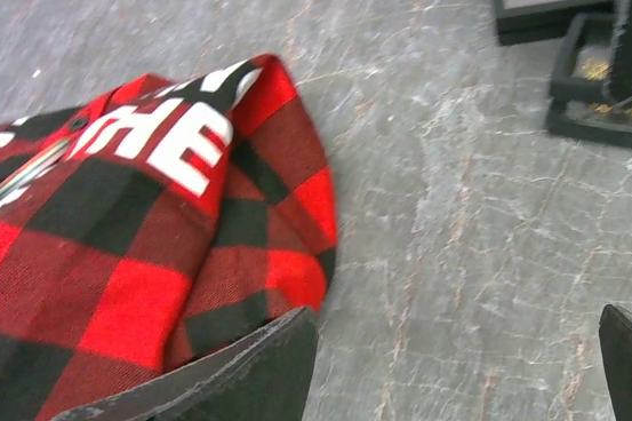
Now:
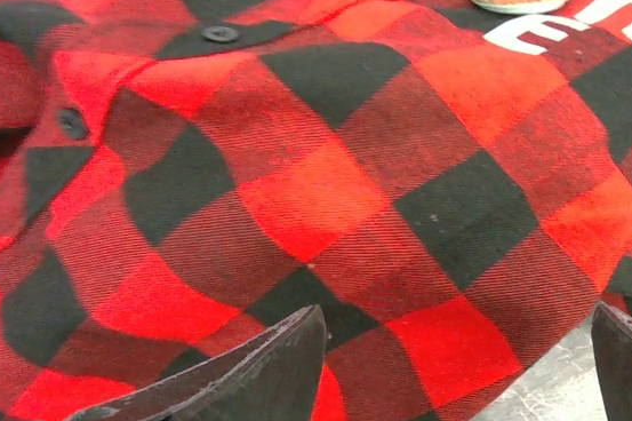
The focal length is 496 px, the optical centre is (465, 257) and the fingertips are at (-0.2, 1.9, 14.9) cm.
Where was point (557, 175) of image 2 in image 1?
[48, 305]
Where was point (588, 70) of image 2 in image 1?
[40, 207]
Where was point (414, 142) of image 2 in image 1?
out of view
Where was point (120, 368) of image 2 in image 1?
out of view
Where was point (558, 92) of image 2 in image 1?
[15, 241]
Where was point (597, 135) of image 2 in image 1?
[67, 251]
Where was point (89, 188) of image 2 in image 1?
out of view
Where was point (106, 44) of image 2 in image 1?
out of view
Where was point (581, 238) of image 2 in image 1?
[117, 335]
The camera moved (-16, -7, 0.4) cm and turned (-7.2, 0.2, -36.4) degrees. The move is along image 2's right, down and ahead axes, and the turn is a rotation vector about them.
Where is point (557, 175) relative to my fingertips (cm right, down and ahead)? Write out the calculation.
Match in image 1: (48, 305)
Lens distortion: small
Corrected for the turn = (48, 305) rotated by (7.2, -0.2, 36.4) degrees = (107, -19)
Parallax in x = 107 - 557 = -450 px
Pixels from centre = 107 - 465 = -358 px
Depth = (focal length * move right - pixels from centre * move ahead) / parallax = (496 * (-16) - (-358) * 0.4) / (-450) = (-7936 - (-143.2)) / (-450) = -7792.8 / (-450) = 17.3 cm
Right of the camera = (x - centre x) * depth / focal length = (557 - 465) * 17.3 / 496 = 3.2 cm
Down from the camera = (y - centre y) * depth / focal length = (175 - 257) * 17.3 / 496 = -2.9 cm
From the fingertips = (right, down, depth) - fingertips = (3.2, -2.9, 17.3) - (-0.2, 1.9, 14.9) = (3.4, -4.8, 2.4) cm
Would closing now pinch that exact spot? no
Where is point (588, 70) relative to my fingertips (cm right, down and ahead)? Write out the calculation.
Match in image 1: (40, 207)
Lens distortion: small
Corrected for the turn = (40, 207) rotated by (7.2, -0.2, 36.4) degrees = (153, -113)
Parallax in x = 153 - 588 = -435 px
Pixels from centre = 153 - 465 = -312 px
Depth = (focal length * move right - pixels from centre * move ahead) / parallax = (496 * (-16) - (-312) * 0.4) / (-435) = (-7936 - (-124.8)) / (-435) = -7811.2 / (-435) = 18.0 cm
Right of the camera = (x - centre x) * depth / focal length = (588 - 465) * 18.0 / 496 = 4.5 cm
Down from the camera = (y - centre y) * depth / focal length = (70 - 257) * 18.0 / 496 = -6.8 cm
From the fingertips = (right, down, depth) - fingertips = (4.5, -6.8, 18.0) - (-0.2, 1.9, 14.9) = (4.7, -8.7, 3.1) cm
Would closing now pinch that exact spot? no
